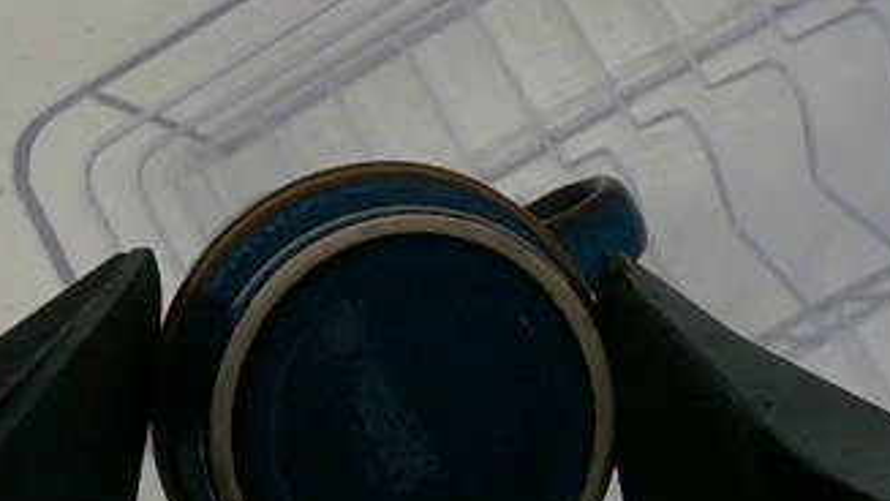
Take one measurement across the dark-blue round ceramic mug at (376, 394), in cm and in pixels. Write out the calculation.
Actual size ≈ 5.6 cm
Opposite edges: (161, 368), (612, 424)
Apparent size = √((612 - 161)² + (424 - 368)²) = 454 px
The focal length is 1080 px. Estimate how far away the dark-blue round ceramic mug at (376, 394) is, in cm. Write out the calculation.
Depth = focal length × actual size / apparent size = 1080 × 5.6 / 454 = 13.3 cm
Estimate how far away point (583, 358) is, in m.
0.131
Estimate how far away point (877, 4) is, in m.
0.400
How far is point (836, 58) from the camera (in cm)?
40.1
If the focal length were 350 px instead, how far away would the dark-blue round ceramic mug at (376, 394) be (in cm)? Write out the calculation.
Depth = focal length × actual size / apparent size = 350 × 5.6 / 454 = 4.3 cm
